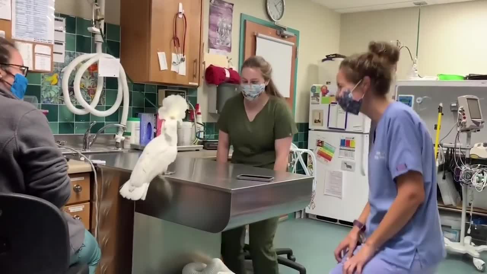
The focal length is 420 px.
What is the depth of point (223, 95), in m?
3.514
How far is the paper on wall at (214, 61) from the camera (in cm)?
356.8
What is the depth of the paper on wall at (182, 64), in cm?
296.3
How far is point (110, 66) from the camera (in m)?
2.682
